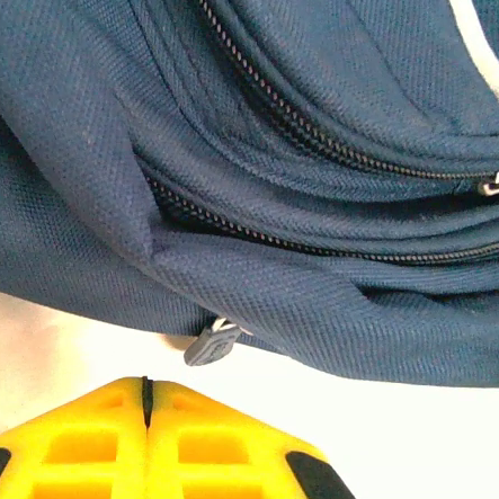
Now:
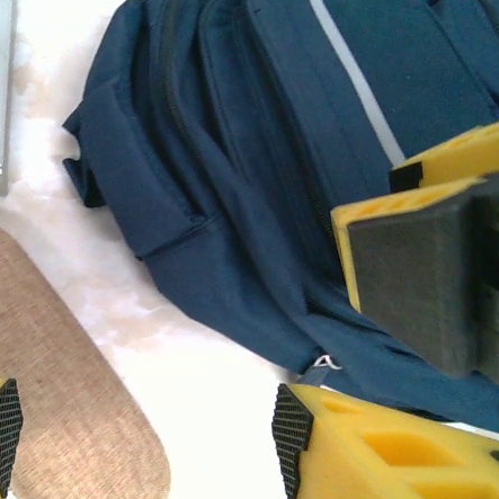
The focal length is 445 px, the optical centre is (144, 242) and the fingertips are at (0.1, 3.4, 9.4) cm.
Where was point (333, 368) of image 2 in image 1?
[244, 331]
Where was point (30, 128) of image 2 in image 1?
out of view
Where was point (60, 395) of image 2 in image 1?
out of view
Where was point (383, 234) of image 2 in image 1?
out of view
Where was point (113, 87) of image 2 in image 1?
out of view
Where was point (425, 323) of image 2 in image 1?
out of view
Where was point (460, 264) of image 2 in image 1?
out of view
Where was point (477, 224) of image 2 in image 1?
out of view
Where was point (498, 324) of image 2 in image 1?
out of view
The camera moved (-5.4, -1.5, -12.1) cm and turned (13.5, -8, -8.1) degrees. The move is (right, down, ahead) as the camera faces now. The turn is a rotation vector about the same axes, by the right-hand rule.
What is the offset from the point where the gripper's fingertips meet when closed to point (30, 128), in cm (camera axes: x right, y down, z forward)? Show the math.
In image 1: out of view, so can't triangulate
Depth by eye ≈ 26.7 cm
Right of the camera = (x - centre x) · depth / focal length = (30 - 144) · 26.7 / 445 = -6.8 cm
Down from the camera = (y - centre y) · depth / focal length = (128 - 242) · 26.7 / 445 = -6.8 cm
Offset = (right, down, depth) - fingertips = (-6.8, -6.8, 26.7) - (0.1, 3.4, 9.4) = (-6.9, -10.2, 17.3) cm
Between the fingers? no
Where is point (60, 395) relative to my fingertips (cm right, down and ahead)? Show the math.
In image 1: out of view, so can't triangulate
Depth by eye ≈ 18.2 cm
Right of the camera = (x - centre x) · depth / focal length = (60 - 144) · 18.2 / 445 = -3.4 cm
Down from the camera = (y - centre y) · depth / focal length = (395 - 242) · 18.2 / 445 = 6.3 cm
Offset = (right, down, depth) - fingertips = (-3.4, 6.3, 18.2) - (0.1, 3.4, 9.4) = (-3.5, 2.9, 8.8) cm
Between the fingers? no
